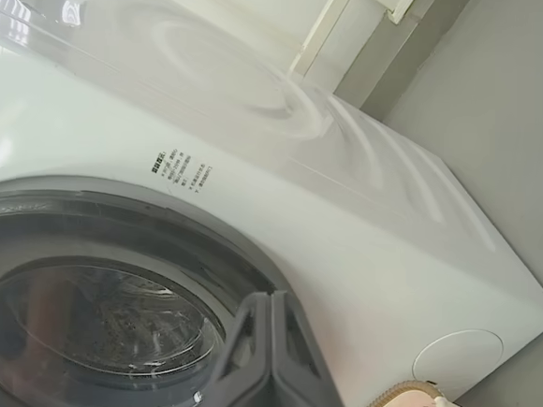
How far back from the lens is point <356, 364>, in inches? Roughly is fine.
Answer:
21 inches
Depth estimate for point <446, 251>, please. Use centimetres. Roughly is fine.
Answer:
48 centimetres
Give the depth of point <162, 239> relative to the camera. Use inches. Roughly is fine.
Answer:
15 inches
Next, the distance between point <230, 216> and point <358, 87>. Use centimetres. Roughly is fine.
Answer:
95 centimetres
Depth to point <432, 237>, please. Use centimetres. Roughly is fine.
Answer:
49 centimetres
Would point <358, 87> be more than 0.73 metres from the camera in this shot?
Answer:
yes
